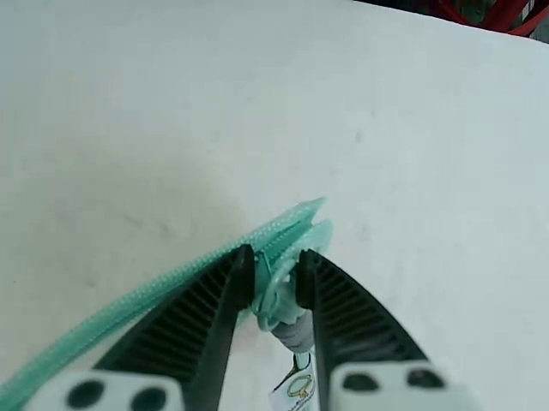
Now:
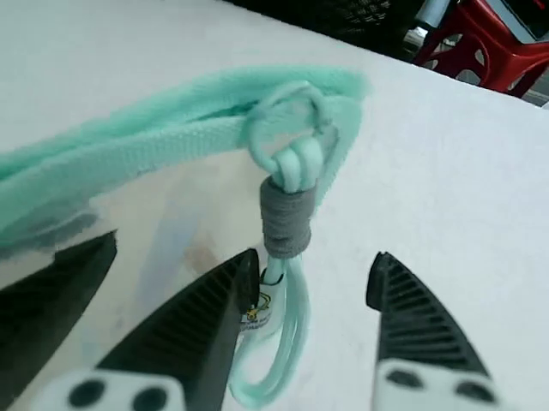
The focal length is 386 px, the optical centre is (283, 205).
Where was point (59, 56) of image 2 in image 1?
[45, 15]
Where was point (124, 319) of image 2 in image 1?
[161, 278]
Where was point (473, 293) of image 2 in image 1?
[479, 226]
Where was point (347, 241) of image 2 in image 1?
[355, 187]
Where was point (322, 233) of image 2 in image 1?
[330, 181]
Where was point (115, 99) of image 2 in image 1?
[109, 58]
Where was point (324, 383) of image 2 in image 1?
hidden
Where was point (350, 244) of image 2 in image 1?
[357, 189]
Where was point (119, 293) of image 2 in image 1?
[152, 256]
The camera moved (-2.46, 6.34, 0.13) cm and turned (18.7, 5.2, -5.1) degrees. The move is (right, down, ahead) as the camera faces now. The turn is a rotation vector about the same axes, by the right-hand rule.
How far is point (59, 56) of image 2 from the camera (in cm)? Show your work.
In image 1: (45, 15)
Lens distortion: small
With the camera's turn undone = (45, 15) rotated by (-18.7, -5.2, 5.1) degrees = (35, 128)
Disparity in y = 128 − 56 = 72 px
Pixels from centre = 128 − 205 = -77 px
Depth = (focal length × move down − pixels from centre × move ahead) ÷ disparity = (386 × 6.34 − (-77) × 0.13) ÷ 72 = (2447.24 − (-10.01)) ÷ 72 = 2457.25 ÷ 72 = 34.1 cm
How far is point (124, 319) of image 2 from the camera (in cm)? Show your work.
In image 1: (161, 278)
Lens distortion: small
With the camera's turn undone = (161, 278) rotated by (-18.7, -5.2, 5.1) degrees = (89, 413)
Disparity in y = 413 − 319 = 94 px
Pixels from centre = 413 − 205 = 208 px
Depth = (focal length × move down − pixels from centre × move ahead) ÷ disparity = (386 × 6.34 − 208 × 0.13) ÷ 94 = (2447.24 − 27.04) ÷ 94 = 2420.2 ÷ 94 = 25.7 cm
